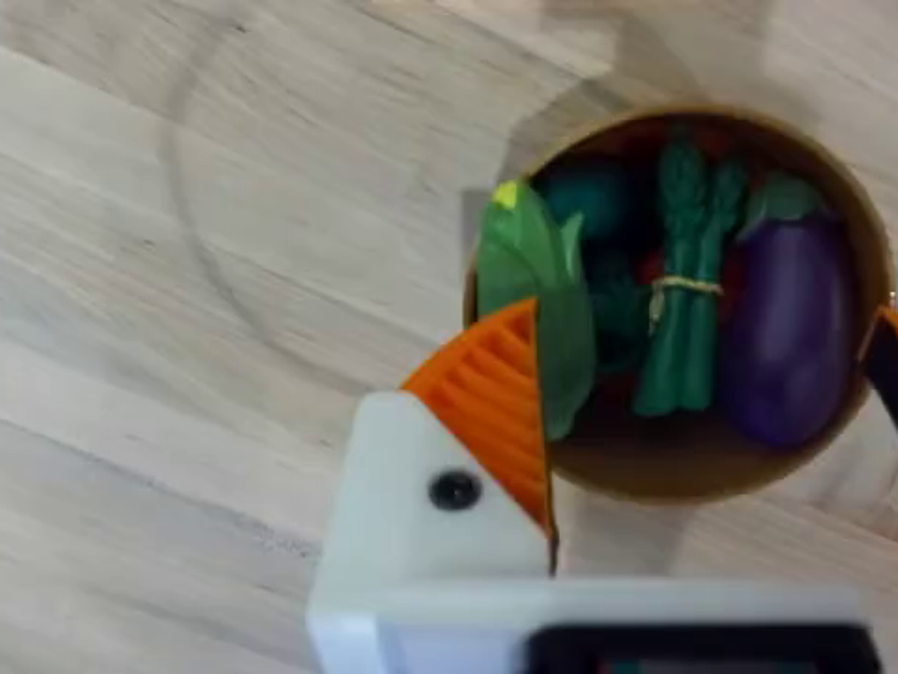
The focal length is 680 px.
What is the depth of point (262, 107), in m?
0.319
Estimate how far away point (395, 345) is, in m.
0.339
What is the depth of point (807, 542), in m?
0.351
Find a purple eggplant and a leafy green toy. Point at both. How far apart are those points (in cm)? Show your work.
Purple eggplant: at (788, 337), depth ≈ 23.2 cm
Leafy green toy: at (700, 206), depth ≈ 24.5 cm
Difference in the image plane ≈ 5.4 cm
Depth difference = 24.5 − 23.2 = 1.3 cm
Total distance = √(difference in the image plane² + depth difference²) = √(5.4² + 1.3²) = 5.6 cm
